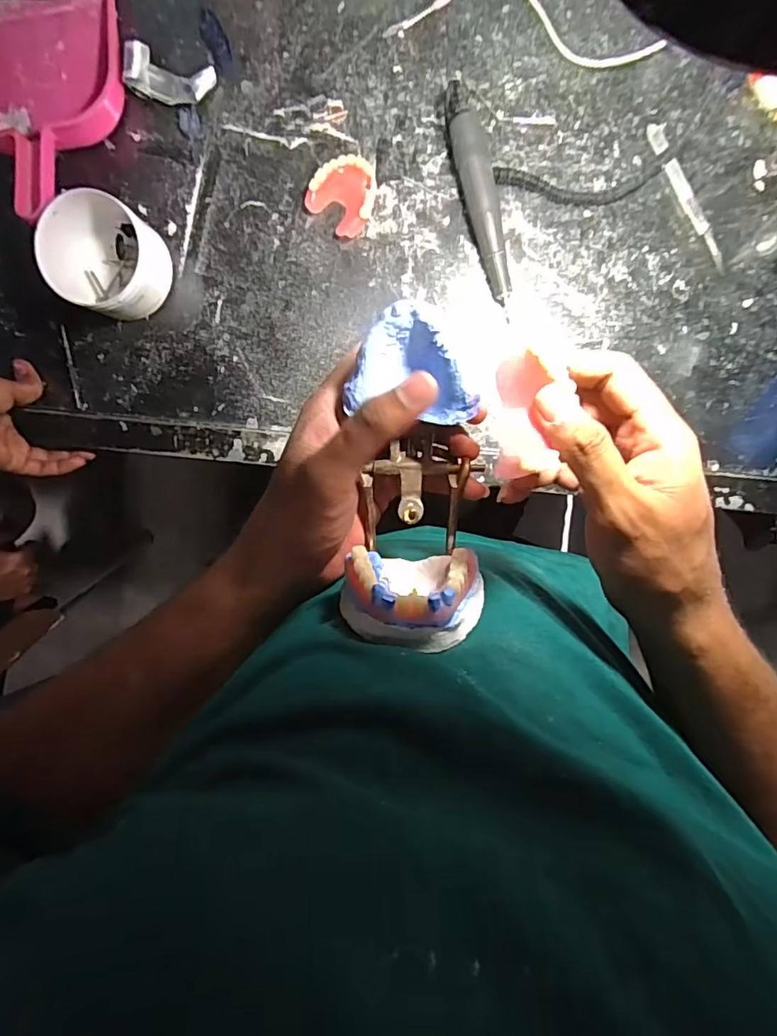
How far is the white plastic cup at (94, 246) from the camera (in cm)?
47.0
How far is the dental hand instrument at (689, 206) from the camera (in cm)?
45.7
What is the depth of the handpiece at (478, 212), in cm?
45.6
